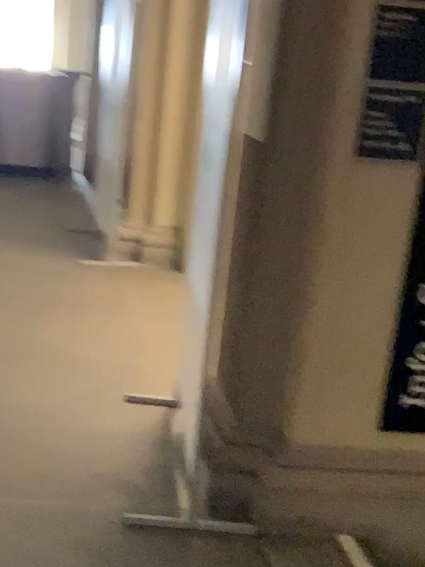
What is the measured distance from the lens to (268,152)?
3583 millimetres

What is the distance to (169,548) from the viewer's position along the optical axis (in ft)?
10.9

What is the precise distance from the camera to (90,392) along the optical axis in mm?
4689

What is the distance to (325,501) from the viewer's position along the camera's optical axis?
11.6 feet

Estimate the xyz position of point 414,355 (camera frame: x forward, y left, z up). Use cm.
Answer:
(353, -63, -23)

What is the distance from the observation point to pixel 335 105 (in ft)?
11.0

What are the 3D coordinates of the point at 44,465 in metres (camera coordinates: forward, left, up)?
(3.84, 0.59, -0.63)

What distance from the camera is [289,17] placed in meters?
3.45

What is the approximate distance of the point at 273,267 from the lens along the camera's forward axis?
3.62m

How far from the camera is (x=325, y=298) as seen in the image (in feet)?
11.4

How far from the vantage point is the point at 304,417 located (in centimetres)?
358
